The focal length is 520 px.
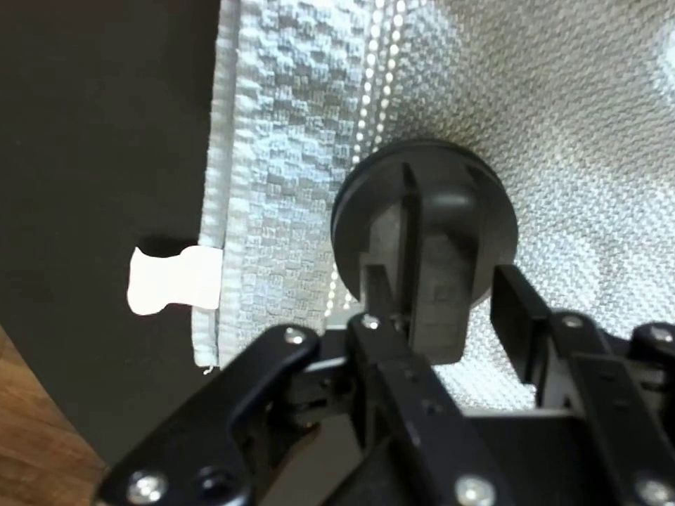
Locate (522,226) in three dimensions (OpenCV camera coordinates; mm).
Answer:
(90, -13, 249)

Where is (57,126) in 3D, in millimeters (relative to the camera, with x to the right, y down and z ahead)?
(-124, -56, 233)

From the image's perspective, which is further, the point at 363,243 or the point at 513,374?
the point at 513,374

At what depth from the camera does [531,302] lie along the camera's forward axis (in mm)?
141

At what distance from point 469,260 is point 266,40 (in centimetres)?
12.1

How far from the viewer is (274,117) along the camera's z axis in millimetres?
225

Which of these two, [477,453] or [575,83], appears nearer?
[477,453]

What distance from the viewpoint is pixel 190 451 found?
86mm

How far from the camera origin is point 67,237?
256mm

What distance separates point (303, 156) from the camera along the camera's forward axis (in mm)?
232

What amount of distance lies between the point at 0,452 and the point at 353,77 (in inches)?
63.00

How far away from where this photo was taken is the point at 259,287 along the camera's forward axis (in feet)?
0.86

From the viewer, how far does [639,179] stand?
9.41 inches

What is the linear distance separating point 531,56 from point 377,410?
0.584ft

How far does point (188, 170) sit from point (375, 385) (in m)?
0.17

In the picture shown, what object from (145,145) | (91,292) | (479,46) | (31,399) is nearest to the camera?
(479,46)

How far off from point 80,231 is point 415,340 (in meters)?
0.17

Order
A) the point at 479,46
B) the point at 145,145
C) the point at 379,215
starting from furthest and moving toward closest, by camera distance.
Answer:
the point at 145,145 > the point at 479,46 > the point at 379,215

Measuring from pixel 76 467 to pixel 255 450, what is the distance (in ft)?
5.22

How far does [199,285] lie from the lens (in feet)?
0.86

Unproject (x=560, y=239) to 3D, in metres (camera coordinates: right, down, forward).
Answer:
(0.111, -0.007, 0.253)

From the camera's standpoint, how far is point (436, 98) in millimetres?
220
